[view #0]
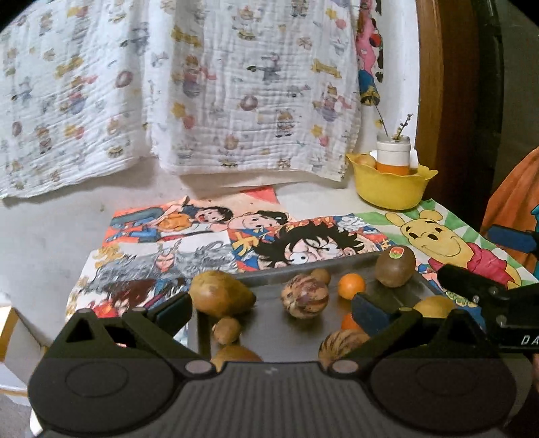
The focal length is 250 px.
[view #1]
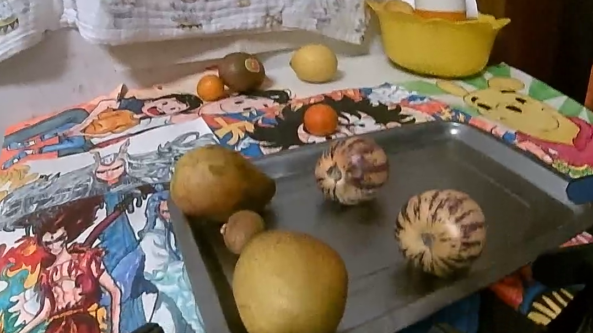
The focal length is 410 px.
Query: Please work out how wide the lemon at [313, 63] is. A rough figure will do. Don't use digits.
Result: Seven centimetres
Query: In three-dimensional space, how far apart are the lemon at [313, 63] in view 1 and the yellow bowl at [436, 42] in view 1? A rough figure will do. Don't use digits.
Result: Eighteen centimetres
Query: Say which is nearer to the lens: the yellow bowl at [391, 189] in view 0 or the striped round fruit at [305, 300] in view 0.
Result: The striped round fruit
